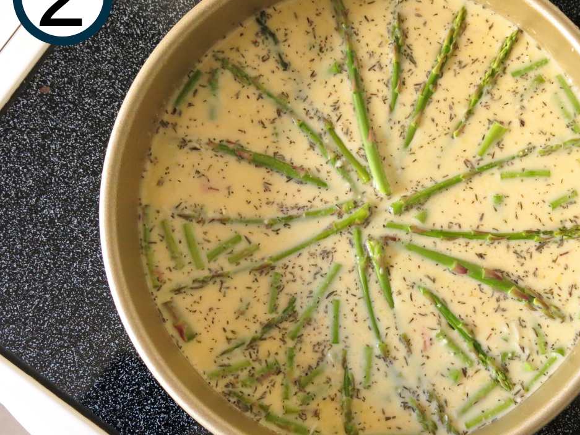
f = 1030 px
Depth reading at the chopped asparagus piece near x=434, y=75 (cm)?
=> 49.1cm
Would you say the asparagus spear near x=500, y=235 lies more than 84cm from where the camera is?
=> No
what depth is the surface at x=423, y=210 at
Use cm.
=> 49.1cm
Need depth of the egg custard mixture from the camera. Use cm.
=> 49.4cm
